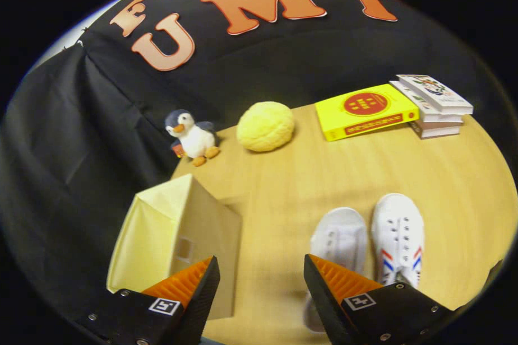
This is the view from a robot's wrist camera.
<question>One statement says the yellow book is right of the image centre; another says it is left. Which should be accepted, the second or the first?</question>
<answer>The first</answer>
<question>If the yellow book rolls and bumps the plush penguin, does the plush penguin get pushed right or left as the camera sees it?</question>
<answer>Left</answer>
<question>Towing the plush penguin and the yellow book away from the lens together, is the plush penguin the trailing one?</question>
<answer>No</answer>
